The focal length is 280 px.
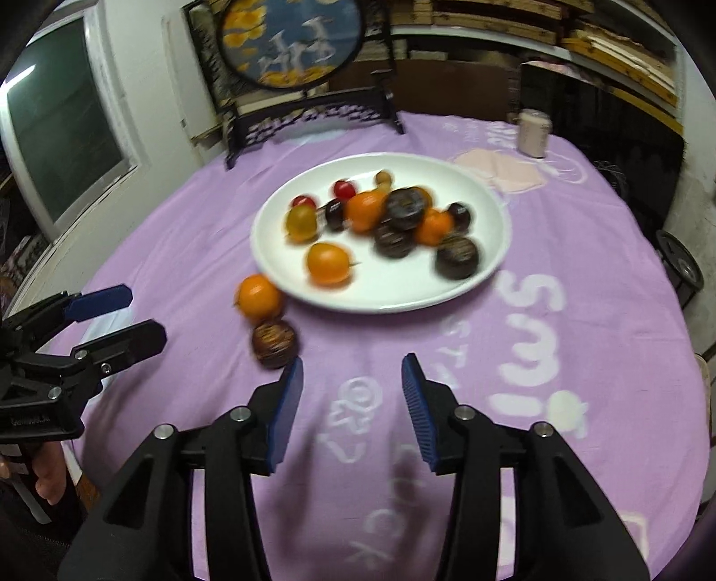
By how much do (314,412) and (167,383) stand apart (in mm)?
139

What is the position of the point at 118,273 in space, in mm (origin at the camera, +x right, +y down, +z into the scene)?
(-366, -29, 309)

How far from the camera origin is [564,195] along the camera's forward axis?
30.0 cm

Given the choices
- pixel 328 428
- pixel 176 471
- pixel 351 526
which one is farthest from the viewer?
pixel 328 428

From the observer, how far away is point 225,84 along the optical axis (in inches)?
45.93

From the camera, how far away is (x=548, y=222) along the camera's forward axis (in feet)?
0.868

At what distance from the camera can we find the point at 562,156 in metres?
0.392

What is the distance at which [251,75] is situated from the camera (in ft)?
1.336

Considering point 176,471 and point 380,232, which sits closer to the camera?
point 176,471

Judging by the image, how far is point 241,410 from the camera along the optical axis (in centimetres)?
7.7

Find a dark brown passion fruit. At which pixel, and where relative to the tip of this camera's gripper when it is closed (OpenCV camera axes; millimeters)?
(274, 343), offset (-58, 0, 60)

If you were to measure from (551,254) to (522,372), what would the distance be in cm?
14.4

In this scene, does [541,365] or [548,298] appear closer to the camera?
[541,365]

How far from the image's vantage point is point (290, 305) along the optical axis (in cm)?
23.4

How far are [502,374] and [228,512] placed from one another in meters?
0.185

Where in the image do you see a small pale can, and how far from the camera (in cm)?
[533, 132], 36.2 cm

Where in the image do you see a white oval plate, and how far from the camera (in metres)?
[497, 250], 0.207 metres

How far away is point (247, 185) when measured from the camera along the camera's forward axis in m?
0.396

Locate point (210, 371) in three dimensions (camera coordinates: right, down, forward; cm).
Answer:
(-11.8, 6.6, 19.9)

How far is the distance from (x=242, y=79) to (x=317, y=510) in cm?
67.4
